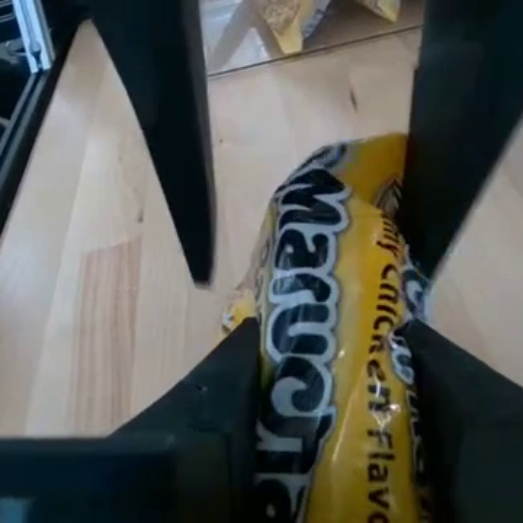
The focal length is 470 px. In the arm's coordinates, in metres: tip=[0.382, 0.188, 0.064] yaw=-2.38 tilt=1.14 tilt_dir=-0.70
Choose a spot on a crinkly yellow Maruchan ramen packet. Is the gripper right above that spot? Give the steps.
Crinkly yellow Maruchan ramen packet: pixel (331, 288)
Where the gripper would land: (310, 343)
Error right in the image: about 0.007 m
Error up in the image: about -0.008 m (as if seen from straight overhead; perspective puts the point's pixel above the landing spot)
Image right, in the arm's axes = (cos(yaw), sin(yaw)) = (cos(-2.38), sin(-2.38)) = (-0.724, -0.690)
Image up, in the arm's axes = (-sin(yaw), cos(yaw)) = (0.690, -0.724)
Move = error right * image right + error up * image up = 0.007 * (-0.724, -0.690) + (-0.008) * (0.690, -0.724) = (-0.011, 0.001) m
Target = tip + move = (0.382, 0.188) + (-0.011, 0.001) = (0.371, 0.189) m
Length of the move = sqrt((-0.011)^2 + 0.001^2) = 0.011 m
Lined up (within 0.02 m)? 0.011 < 0.02, so yes
